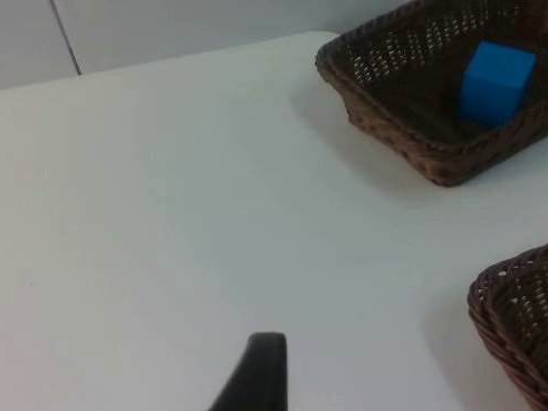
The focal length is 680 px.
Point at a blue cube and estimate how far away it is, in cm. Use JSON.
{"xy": [497, 75], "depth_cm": 58.9}
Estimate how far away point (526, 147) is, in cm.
61.9
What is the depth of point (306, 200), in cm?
60.1
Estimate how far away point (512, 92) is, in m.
0.582
